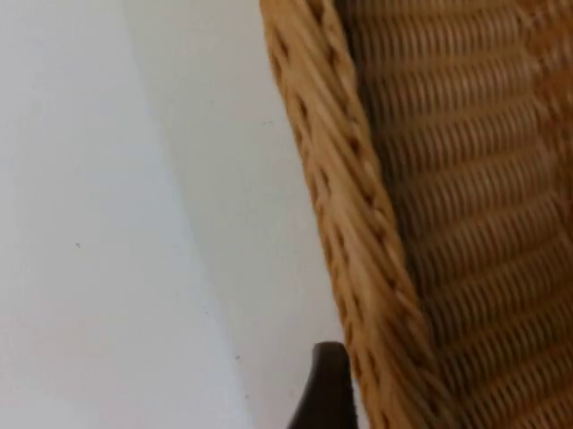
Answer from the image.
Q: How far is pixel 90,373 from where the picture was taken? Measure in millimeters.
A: 184 mm
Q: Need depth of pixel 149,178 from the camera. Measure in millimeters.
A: 198 mm
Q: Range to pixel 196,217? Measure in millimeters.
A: 204 mm
